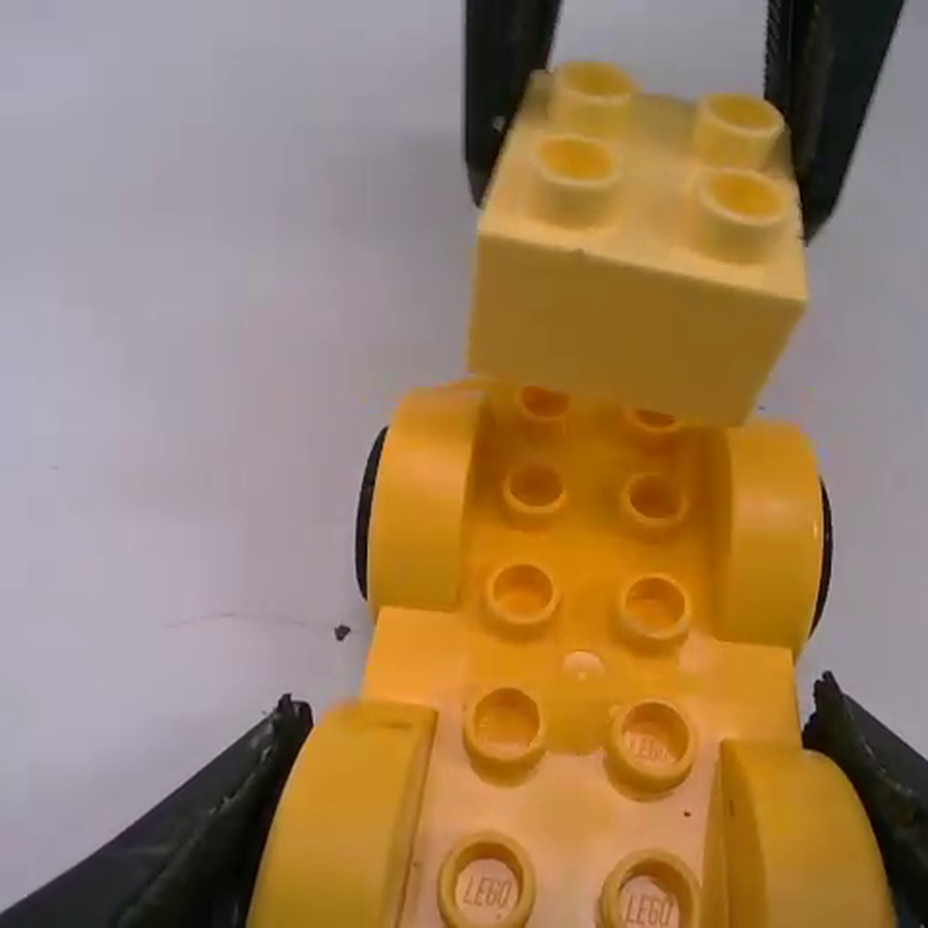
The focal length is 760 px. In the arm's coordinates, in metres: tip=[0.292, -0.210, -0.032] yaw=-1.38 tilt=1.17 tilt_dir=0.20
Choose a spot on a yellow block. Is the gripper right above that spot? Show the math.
Yellow block: pixel (637, 312)
Going straight down, the gripper lands at: (542, 745)
Error right in the picture: about 0.011 m
Error up in the picture: about 0.024 m
Picture right, in the arm's axes = (cos(yaw), sin(yaw)) = (cos(-1.38), sin(-1.38)) = (0.190, -0.982)
Picture up, in the arm's axes = (-sin(yaw), cos(yaw)) = (0.982, 0.190)
Move = error right * picture right + error up * picture up = 0.011 * (0.190, -0.982) + 0.024 * (0.982, 0.190) = (0.026, -0.006) m
Goal = tip + move = (0.292, -0.210) + (0.026, -0.006) = (0.318, -0.216) m
Length of the move = sqrt(0.026^2 + (-0.006)^2) = 0.027 m
Lined up (within 0.02 m)? 0.027 >= 0.02, so no
